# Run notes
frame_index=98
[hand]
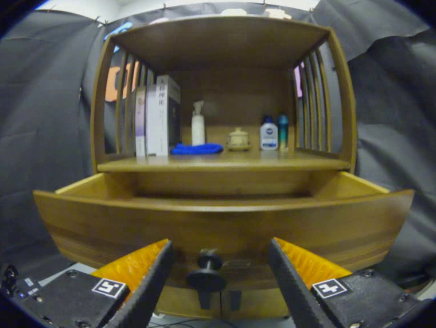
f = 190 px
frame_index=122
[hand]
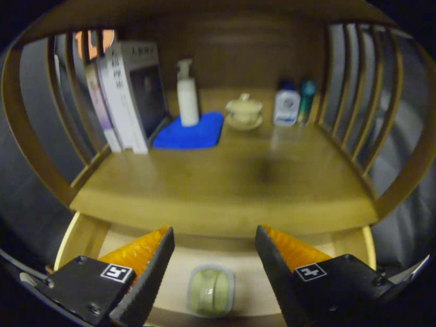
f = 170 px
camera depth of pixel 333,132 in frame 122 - 33.1 centimetres.
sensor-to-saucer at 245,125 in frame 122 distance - 38.1 centimetres.
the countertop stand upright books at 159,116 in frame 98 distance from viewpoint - 50.0 centimetres.
